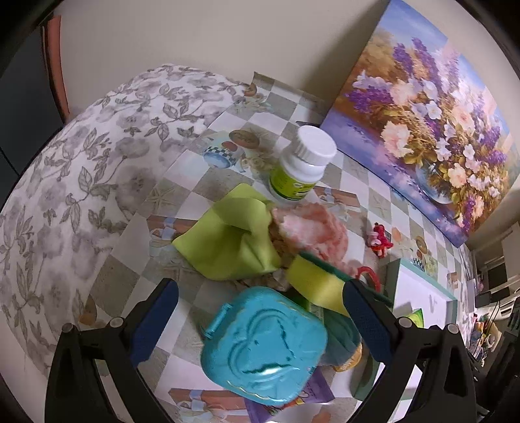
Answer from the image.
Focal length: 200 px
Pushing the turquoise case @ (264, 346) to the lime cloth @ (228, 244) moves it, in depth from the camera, farther
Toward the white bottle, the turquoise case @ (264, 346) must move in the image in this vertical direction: up.
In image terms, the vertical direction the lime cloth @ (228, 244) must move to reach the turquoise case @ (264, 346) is down.
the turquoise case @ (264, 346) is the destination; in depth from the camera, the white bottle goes closer
